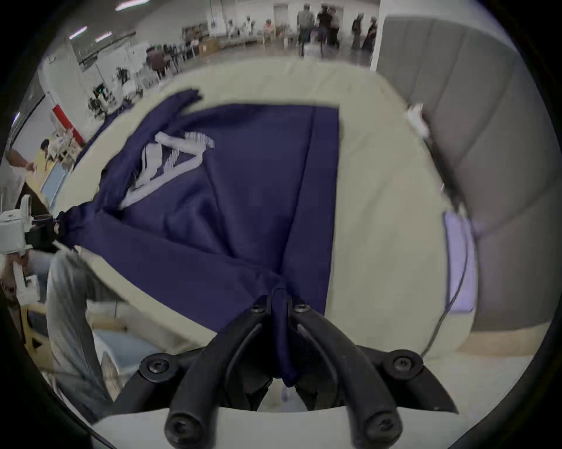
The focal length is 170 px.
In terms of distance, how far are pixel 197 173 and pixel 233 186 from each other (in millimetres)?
73

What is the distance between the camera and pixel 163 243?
180 millimetres

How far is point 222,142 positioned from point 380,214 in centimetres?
25.7

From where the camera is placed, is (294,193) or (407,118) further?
(407,118)

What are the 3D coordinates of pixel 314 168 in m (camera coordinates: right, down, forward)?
(0.045, -0.075, 0.210)

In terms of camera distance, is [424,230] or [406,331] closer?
[406,331]

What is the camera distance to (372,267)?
164 mm

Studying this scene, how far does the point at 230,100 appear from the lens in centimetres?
33.0

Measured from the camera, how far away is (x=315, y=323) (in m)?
0.071

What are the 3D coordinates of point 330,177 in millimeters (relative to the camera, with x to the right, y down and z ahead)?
(66, -63, 208)

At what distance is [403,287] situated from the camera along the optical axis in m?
0.150

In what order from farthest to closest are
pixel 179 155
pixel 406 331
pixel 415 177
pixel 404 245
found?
pixel 179 155, pixel 415 177, pixel 404 245, pixel 406 331

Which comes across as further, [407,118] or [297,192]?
[407,118]

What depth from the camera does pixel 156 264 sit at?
0.164 meters

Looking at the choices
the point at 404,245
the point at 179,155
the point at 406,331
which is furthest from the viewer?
the point at 179,155

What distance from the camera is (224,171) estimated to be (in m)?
0.213

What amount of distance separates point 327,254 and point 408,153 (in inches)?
10.14

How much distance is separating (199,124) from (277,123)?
0.523ft

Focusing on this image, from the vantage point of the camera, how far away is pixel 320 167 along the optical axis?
0.211 meters

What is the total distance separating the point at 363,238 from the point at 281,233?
96 millimetres

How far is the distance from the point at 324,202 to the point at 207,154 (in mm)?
193

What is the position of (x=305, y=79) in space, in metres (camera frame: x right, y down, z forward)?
(0.074, -0.437, 0.369)

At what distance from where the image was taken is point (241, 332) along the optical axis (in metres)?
0.065
